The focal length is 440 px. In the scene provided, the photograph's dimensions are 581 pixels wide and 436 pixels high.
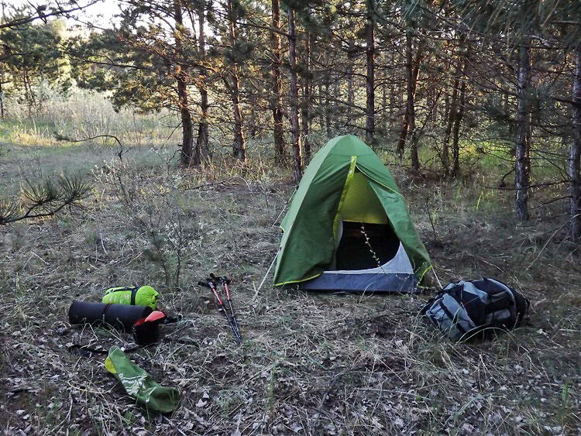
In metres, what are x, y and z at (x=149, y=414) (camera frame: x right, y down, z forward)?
(-0.83, 1.15, 2.59)

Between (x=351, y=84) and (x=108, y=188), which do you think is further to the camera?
(x=351, y=84)

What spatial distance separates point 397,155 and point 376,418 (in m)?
6.00

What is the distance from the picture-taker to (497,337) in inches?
127

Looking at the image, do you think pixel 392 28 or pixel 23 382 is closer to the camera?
pixel 23 382

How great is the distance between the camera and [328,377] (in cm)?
291

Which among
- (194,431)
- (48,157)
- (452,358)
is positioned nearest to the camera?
(194,431)

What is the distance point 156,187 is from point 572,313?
19.2ft

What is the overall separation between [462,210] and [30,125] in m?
12.8

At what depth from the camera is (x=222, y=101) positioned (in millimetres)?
8836

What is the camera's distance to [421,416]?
102 inches

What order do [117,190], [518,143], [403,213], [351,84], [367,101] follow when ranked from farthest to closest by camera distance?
[351,84], [367,101], [117,190], [518,143], [403,213]

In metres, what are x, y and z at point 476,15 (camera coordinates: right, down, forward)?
(0.96, -1.04, 2.29)

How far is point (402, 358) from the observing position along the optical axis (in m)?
3.04

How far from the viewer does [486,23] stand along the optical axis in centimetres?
294

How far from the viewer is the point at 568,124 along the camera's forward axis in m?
3.95

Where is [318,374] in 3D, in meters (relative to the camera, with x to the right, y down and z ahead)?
(0.19, 1.04, 2.94)

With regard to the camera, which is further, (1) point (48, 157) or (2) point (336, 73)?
(1) point (48, 157)

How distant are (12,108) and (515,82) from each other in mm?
15284

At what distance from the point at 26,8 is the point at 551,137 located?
16.7ft

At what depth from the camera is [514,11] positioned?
2.19 m

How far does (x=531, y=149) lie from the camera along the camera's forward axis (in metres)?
5.25

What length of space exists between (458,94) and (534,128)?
3.59 metres
